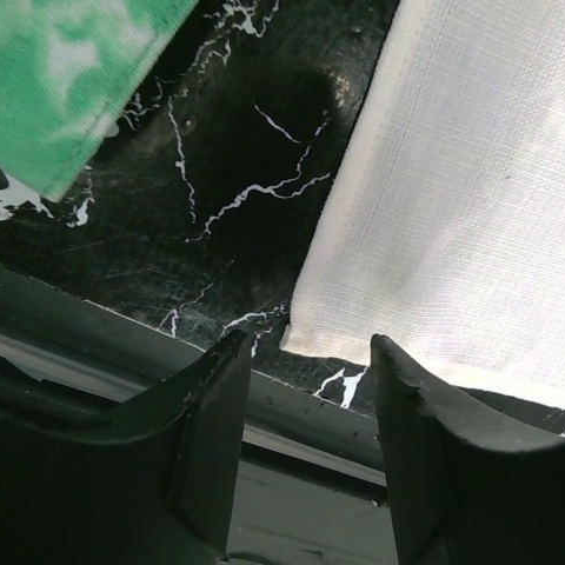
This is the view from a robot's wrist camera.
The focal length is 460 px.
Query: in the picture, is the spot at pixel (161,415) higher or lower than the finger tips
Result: The spot at pixel (161,415) is lower in the picture.
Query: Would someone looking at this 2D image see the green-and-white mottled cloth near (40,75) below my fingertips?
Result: No.
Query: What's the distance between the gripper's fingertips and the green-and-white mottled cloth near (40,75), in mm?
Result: Estimated at 100 mm.
